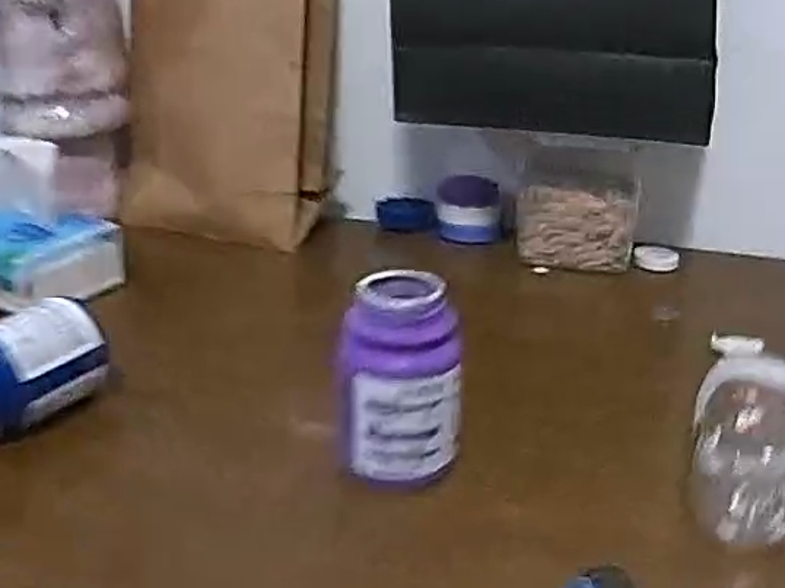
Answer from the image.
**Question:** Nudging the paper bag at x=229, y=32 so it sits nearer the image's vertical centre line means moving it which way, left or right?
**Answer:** right

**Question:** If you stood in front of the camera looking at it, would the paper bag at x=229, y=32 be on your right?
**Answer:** yes

